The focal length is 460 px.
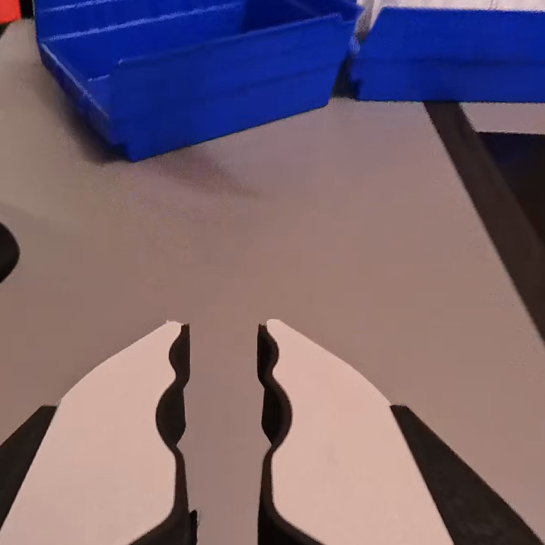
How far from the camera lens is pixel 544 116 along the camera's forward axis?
66.0 centimetres

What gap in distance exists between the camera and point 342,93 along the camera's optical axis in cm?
65.3

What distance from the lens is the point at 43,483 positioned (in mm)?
68

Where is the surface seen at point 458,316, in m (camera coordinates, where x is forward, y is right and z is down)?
(0.390, 0.148, 0.041)

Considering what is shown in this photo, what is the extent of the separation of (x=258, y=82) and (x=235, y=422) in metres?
0.373

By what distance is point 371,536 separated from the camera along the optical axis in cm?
6.4

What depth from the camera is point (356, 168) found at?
0.530 m

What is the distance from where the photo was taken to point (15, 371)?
296 mm

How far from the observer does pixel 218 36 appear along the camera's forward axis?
0.693 m

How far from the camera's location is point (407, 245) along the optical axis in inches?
17.60

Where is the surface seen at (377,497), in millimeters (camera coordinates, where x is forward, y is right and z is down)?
(71, 17, 37)
